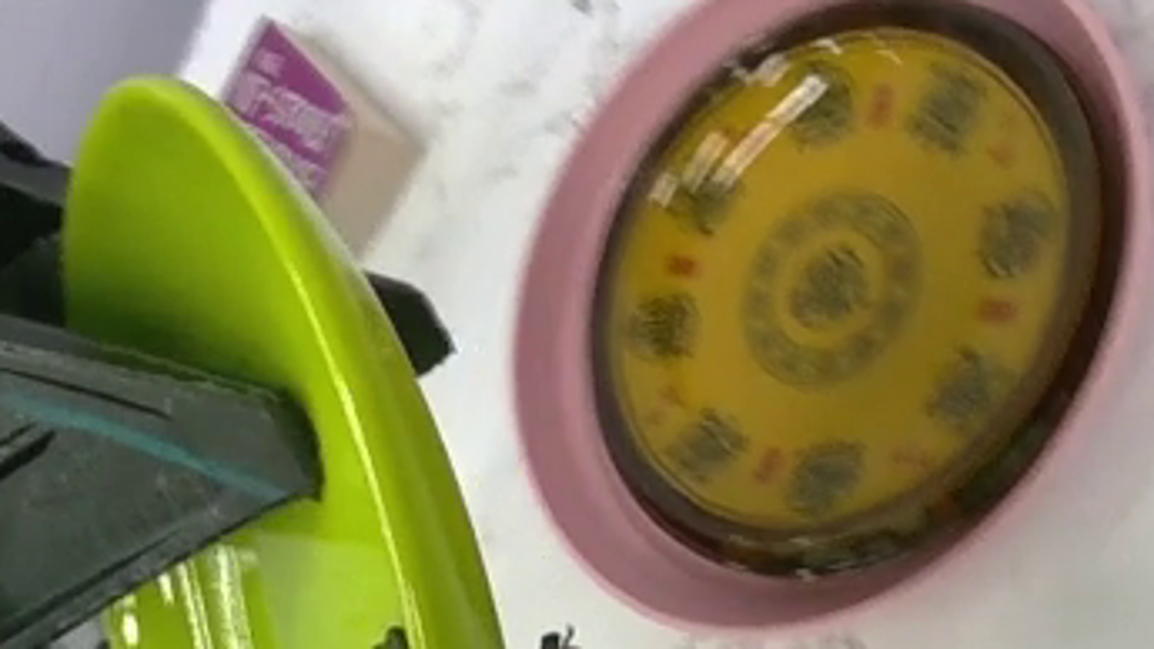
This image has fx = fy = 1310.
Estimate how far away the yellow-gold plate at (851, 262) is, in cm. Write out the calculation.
Physical span ≈ 15.3 cm
Edge pixels: (725, 557), (966, 9)
Apparent span = √((966 - 725)² + (557 - 9)²) = 599 px
Depth = focal length · physical span / apparent span = 1310 · 15.3 / 599 = 33.5 cm
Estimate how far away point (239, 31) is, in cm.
65.2
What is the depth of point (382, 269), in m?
0.53
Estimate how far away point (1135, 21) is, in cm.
32.5
